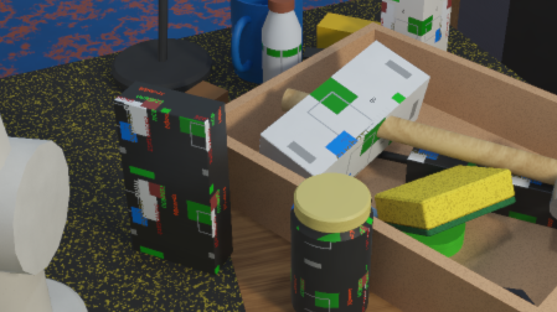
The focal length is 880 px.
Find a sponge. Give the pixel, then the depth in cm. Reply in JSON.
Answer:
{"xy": [445, 199], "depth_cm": 77.2}

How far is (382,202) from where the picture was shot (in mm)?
809

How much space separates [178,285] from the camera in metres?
0.813

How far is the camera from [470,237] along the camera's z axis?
0.854 metres

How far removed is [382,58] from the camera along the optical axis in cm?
92.3

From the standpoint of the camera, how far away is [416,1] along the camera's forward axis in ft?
3.304

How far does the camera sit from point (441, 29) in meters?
1.059

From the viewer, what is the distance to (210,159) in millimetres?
746

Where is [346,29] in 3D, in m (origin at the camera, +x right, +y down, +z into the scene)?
(0.086, -0.161, 1.097)

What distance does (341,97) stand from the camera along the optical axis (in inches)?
34.90

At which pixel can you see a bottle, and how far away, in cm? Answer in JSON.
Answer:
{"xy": [280, 36], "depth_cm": 98.5}

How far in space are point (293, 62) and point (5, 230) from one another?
48.3 centimetres

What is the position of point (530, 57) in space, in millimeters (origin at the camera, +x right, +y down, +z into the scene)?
(417, -163, 1426)
